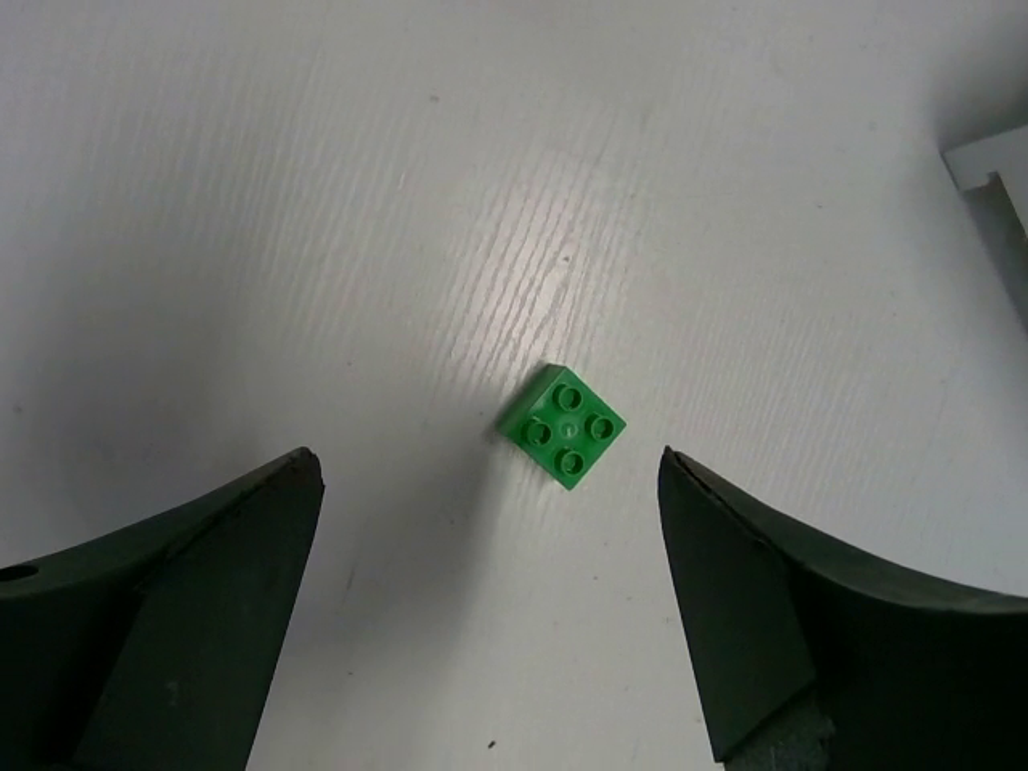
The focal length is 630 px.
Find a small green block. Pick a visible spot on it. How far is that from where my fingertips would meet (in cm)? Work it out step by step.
Where the fingertips would meet: at (487, 465), depth ~ 14.9 cm
Small green block: at (558, 421), depth ~ 21.8 cm
Ahead = object depth - fingertip depth = 21.8 - 14.9 = 6.9 cm
Right of the fingertips ~ 2.1 cm
Down from the fingertips ~ -0.7 cm
Total distance = sqrt(ahead**2 + right**2 + down**2) = sqrt(6.9**2 + 2.1**2 + (-0.7)**2) = 7.2 cm
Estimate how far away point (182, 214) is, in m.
0.201
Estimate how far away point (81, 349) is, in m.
0.198
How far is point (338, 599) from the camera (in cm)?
22.4
